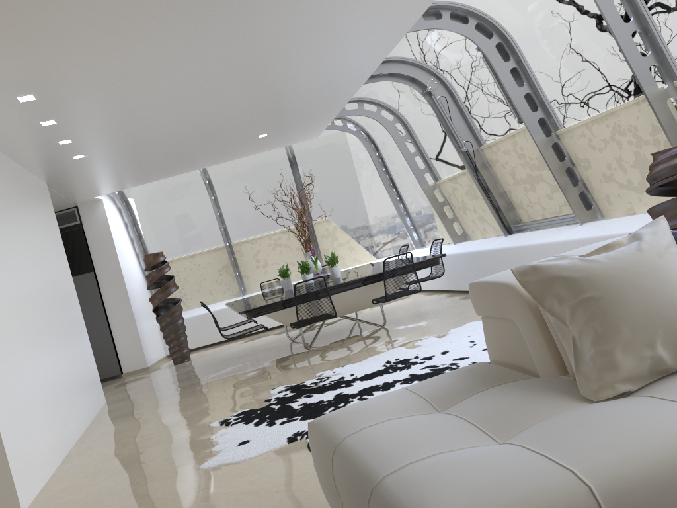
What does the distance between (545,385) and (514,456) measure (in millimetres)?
562

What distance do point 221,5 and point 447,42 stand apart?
11.6ft

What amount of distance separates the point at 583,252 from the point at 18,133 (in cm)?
494

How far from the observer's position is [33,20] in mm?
3434

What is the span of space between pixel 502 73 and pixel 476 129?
148cm

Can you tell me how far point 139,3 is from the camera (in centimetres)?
356

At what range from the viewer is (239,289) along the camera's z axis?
425 inches

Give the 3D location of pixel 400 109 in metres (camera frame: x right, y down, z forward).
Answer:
(0.94, -2.17, 8.82)

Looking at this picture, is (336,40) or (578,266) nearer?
(578,266)

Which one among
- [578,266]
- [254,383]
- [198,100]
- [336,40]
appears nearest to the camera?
[578,266]

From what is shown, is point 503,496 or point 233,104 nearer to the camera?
point 503,496

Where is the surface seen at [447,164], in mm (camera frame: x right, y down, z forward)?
(1599, -1317, 8622)

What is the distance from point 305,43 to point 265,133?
10.1 ft

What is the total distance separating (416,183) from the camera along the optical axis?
992 cm

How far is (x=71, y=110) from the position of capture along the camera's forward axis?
508 cm

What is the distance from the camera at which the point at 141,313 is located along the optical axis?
9.95m

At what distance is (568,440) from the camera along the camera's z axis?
1.62 m

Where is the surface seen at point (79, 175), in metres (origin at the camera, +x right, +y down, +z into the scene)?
(-3.33, -1.01, 7.53)

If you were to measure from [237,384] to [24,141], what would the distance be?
322 centimetres

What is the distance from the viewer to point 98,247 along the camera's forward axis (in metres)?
9.60

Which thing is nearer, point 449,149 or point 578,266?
point 578,266

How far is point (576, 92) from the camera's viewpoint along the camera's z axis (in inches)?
222

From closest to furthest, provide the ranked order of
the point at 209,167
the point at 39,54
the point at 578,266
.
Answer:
1. the point at 578,266
2. the point at 39,54
3. the point at 209,167
